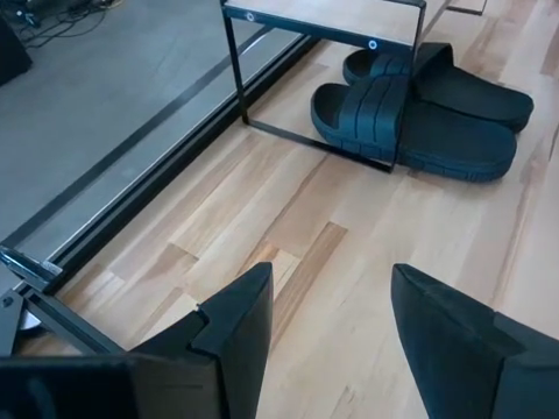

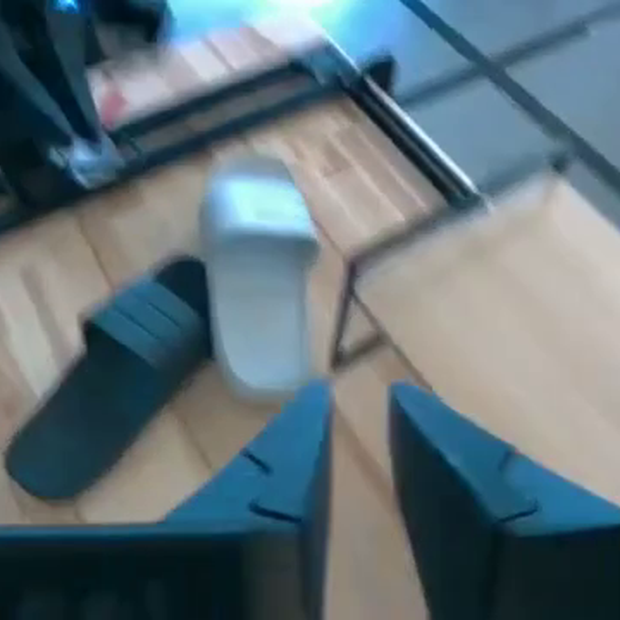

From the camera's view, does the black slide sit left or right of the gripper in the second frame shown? left
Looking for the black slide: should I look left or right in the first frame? right
